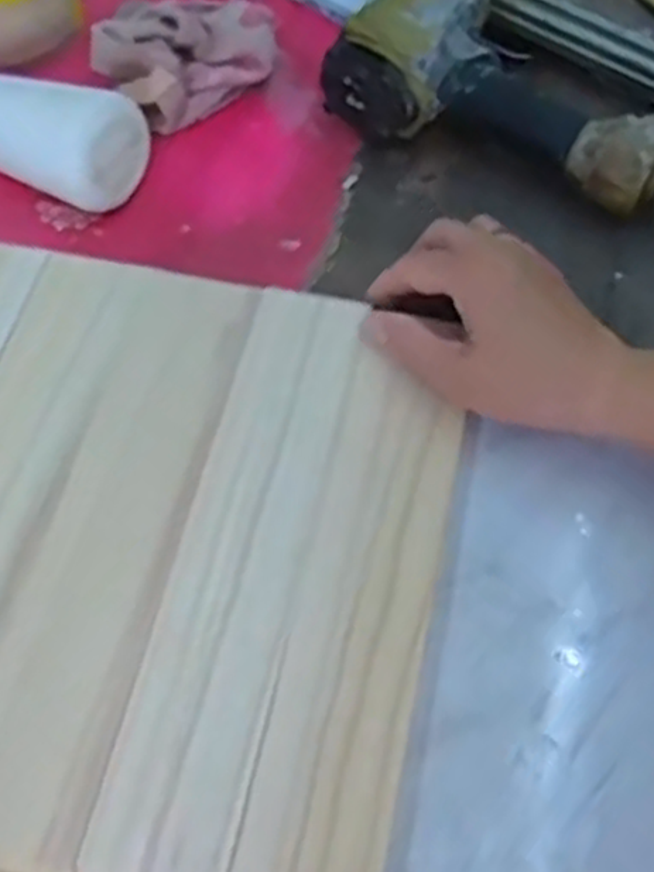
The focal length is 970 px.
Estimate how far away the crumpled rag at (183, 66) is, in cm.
58.3
